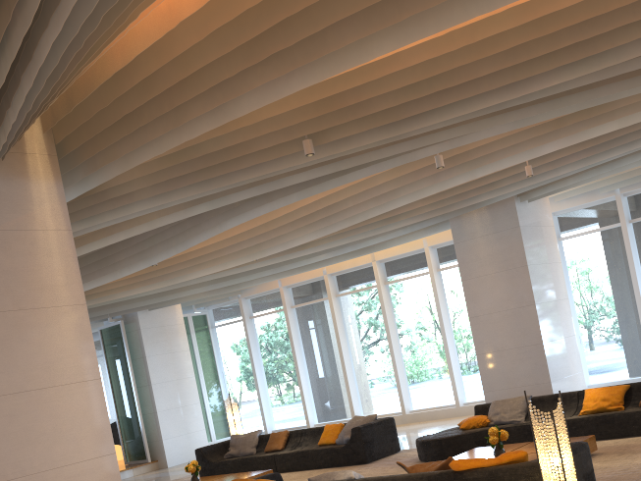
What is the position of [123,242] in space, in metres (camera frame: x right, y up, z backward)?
(-2.75, -0.06, -12.66)

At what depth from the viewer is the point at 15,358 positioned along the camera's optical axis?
6.81 meters

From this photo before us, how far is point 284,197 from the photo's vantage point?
1027cm

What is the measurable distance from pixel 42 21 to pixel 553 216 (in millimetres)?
12531

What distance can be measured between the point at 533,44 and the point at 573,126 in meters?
2.96

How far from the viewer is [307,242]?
1505 centimetres

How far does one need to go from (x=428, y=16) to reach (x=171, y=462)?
15667 mm

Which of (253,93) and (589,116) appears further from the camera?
(589,116)

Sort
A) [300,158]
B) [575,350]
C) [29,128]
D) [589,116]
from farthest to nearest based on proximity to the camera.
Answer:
[575,350] > [589,116] > [300,158] > [29,128]

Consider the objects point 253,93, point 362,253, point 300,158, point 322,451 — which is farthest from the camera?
point 362,253

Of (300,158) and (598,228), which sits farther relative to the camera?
(598,228)

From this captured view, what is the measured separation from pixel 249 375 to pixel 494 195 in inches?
410

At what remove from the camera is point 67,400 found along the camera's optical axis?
7029mm

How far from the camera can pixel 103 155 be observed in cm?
748

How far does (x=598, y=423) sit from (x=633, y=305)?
529 centimetres

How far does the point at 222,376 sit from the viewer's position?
21.8 meters

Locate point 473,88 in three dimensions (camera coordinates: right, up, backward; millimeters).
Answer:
(1279, 1259, -7346)

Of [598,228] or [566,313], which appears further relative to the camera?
[598,228]

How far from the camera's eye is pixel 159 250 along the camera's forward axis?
12490 mm

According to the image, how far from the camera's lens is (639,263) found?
1494 cm

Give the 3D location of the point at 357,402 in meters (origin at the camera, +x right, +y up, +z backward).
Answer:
(0.81, -3.59, -19.05)

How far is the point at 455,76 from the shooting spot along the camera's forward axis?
23.8ft

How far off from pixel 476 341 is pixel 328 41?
9.15 m
